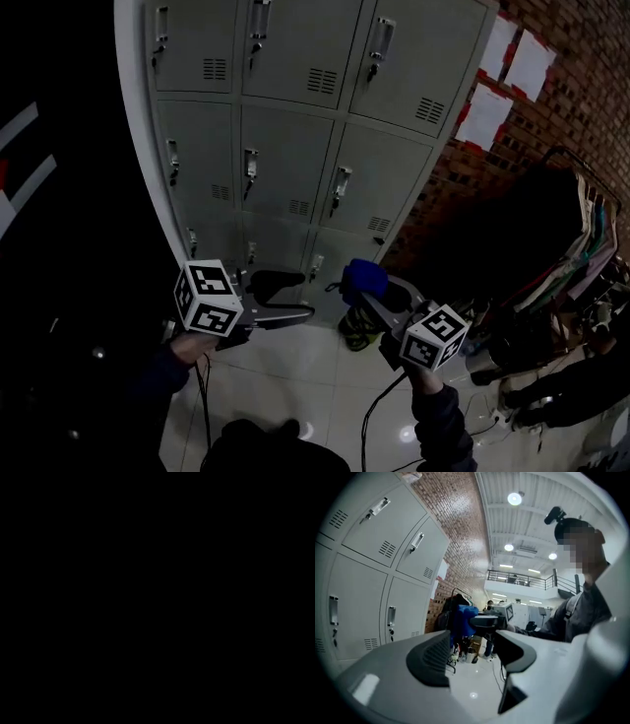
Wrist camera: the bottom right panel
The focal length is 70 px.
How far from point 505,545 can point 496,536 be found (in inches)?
34.12

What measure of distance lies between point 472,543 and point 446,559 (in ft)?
4.471

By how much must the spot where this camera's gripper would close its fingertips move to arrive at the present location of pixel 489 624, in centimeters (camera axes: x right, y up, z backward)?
(4.2, -3.1, -10.9)

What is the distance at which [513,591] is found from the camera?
4.526 m

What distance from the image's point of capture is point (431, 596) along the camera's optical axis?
1.054 m

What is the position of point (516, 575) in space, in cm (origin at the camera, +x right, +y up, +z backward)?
(318.5, 164.0, -499.3)

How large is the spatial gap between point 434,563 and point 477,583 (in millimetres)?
2842

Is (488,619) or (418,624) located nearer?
(488,619)

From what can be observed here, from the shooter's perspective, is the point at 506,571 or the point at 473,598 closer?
the point at 473,598

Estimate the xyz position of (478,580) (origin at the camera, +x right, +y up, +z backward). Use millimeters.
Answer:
(194, 773, -3316)

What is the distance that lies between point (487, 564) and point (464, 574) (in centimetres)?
325.5

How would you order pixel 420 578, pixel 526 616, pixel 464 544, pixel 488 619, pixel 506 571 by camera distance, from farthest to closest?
1. pixel 506 571
2. pixel 526 616
3. pixel 464 544
4. pixel 420 578
5. pixel 488 619

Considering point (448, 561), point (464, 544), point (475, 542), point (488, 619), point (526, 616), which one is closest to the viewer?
point (488, 619)

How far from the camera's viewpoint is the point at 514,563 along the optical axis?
5170mm

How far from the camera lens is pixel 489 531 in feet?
11.551

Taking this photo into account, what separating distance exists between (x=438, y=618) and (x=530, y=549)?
6.371 meters

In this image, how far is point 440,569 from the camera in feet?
3.714

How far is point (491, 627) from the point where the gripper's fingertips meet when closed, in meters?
0.156

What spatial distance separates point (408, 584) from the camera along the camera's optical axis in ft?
1.118

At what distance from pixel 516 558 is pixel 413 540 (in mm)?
6180

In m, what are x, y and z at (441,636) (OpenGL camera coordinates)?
(-0.044, -0.054, -0.090)

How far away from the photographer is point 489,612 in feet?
0.902

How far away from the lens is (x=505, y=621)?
240 millimetres

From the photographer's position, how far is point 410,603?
1.211 ft

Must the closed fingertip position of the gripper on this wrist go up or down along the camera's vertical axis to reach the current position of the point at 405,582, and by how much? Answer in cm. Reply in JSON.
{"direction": "up", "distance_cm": 13.1}

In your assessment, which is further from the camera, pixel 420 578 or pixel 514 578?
pixel 514 578

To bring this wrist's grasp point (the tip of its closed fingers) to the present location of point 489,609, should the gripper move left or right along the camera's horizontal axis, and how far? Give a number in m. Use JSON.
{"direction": "right", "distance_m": 0.055}
